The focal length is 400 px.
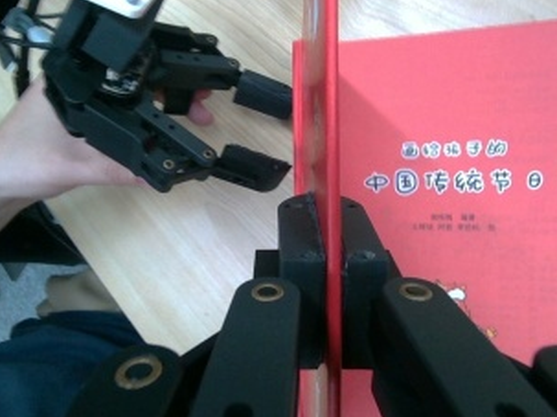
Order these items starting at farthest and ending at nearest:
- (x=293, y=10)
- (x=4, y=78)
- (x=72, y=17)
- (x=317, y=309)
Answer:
1. (x=4, y=78)
2. (x=293, y=10)
3. (x=72, y=17)
4. (x=317, y=309)

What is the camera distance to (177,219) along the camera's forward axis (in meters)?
0.32

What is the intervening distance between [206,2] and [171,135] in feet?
0.55

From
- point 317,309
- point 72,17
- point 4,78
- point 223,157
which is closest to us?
point 317,309

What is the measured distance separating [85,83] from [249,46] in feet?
0.46

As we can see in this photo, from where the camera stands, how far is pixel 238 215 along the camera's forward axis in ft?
0.99

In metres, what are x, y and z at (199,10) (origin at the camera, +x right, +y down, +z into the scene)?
(-0.063, -0.160, 0.319)

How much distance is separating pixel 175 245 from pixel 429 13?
246mm

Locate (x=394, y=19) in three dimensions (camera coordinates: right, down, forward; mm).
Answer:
(75, -122, 254)

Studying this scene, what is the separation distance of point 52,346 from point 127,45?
1.008 ft

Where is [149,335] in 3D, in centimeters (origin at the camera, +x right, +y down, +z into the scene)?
(-10.7, 10.6, 33.5)

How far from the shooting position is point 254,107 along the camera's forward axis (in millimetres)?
265

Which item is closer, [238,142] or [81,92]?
[81,92]

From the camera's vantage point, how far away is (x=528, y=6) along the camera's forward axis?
0.732ft

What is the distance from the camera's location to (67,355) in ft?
1.19

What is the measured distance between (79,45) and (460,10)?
21.5 centimetres

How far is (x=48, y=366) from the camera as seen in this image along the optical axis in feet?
1.15

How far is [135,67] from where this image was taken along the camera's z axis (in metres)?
0.21

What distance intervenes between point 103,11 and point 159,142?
2.50 inches

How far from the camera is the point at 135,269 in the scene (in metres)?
0.34

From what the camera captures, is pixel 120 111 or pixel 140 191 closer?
pixel 120 111

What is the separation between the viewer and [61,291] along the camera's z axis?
0.43 metres

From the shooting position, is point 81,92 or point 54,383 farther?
point 54,383
